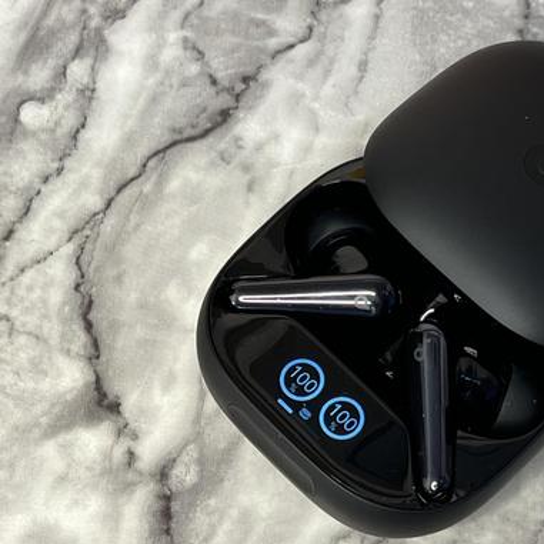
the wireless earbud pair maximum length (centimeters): 5.0
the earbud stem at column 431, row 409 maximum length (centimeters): 3.1
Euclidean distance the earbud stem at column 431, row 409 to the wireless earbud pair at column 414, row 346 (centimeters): 1.2
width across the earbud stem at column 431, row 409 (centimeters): 0.6
